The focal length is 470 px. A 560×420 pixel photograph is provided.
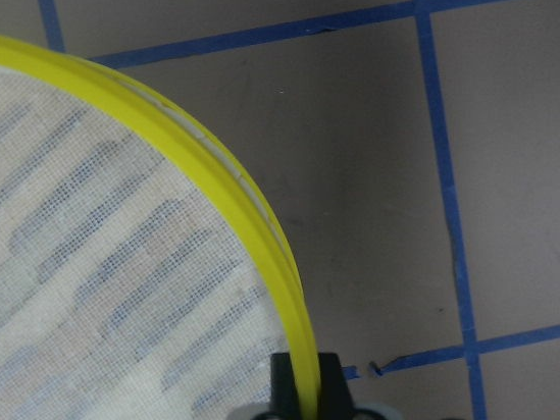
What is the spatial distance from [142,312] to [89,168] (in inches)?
2.41

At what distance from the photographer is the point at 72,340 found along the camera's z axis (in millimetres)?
196

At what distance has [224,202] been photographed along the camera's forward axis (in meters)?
0.126

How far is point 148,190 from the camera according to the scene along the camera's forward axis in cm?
17.5

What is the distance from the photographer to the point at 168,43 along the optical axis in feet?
0.988

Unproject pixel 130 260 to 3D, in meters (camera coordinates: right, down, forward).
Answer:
(-0.059, 0.020, 0.186)

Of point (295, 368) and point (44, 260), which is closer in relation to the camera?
point (295, 368)

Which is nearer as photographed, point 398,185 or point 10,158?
point 10,158

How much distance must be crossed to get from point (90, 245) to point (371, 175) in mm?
196

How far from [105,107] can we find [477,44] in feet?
0.899

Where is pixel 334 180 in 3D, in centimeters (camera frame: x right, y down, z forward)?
(3.7, -2.0, 32.0)

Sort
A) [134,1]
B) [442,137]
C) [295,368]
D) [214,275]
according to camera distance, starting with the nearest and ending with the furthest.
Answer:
[295,368]
[214,275]
[134,1]
[442,137]

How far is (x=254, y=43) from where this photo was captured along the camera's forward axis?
1.000 ft

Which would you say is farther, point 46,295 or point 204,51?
point 204,51

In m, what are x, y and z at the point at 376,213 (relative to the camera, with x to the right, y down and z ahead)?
(0.066, 0.002, 0.325)

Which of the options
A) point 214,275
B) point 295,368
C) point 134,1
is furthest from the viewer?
point 134,1

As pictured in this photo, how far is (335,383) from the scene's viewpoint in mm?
135

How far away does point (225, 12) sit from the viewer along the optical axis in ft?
0.987

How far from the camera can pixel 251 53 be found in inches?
12.02

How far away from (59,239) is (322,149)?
0.182 metres

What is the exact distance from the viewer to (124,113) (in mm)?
121

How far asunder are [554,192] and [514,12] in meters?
0.125

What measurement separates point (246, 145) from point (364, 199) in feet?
0.290
